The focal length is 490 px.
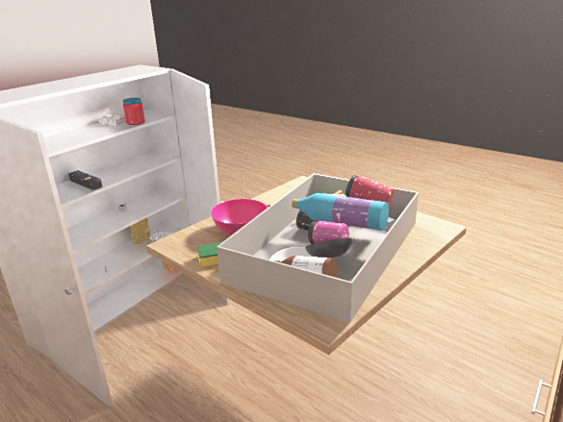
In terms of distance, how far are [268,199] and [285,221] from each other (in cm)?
25.1

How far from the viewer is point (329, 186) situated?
1.802m

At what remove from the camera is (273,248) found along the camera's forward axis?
156.8 centimetres

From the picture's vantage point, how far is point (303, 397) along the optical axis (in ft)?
6.508

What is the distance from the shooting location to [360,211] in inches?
57.64

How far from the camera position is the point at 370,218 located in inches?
57.11

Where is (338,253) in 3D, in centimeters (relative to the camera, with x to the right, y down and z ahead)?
(16.0, 11.9, 136.7)

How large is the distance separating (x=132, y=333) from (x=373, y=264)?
151.4 centimetres

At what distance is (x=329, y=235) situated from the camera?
4.575 feet

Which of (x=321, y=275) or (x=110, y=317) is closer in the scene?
(x=321, y=275)

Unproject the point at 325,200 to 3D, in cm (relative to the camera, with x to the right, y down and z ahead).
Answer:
(13.9, -3.3, 152.7)

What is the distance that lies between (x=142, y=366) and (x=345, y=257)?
118.8 cm

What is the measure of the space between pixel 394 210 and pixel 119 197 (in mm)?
1529

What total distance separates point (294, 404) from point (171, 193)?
133.6cm

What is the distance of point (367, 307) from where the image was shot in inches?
50.43

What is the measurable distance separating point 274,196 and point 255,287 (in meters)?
0.648

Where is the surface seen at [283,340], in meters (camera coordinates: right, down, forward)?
(0.011, 0.610, 2.296)

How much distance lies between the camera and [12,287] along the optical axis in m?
2.201

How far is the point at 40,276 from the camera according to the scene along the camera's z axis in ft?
6.357
